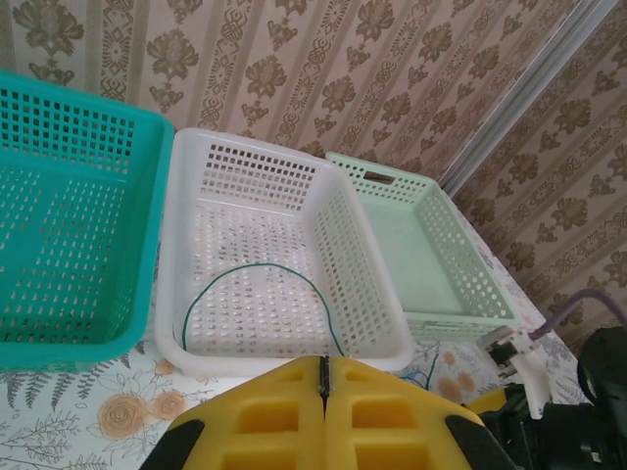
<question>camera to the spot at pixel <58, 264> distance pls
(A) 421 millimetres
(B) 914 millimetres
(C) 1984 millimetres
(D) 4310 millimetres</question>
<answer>(A) 421 millimetres</answer>
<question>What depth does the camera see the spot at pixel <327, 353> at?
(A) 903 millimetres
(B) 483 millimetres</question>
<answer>(B) 483 millimetres</answer>
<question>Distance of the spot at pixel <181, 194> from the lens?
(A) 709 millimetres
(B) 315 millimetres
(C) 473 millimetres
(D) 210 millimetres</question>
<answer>(C) 473 millimetres</answer>
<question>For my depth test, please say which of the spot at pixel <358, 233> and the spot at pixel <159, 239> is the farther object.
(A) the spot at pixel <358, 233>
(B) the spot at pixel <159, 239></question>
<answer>(A) the spot at pixel <358, 233></answer>
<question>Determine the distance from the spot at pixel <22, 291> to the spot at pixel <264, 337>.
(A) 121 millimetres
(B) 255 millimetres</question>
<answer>(B) 255 millimetres</answer>
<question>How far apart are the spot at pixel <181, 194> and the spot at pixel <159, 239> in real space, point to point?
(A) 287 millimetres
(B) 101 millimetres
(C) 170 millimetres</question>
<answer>(B) 101 millimetres</answer>
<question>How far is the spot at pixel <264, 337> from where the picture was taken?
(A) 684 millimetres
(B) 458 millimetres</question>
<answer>(B) 458 millimetres</answer>
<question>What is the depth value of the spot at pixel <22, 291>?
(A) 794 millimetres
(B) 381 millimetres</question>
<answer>(B) 381 millimetres</answer>
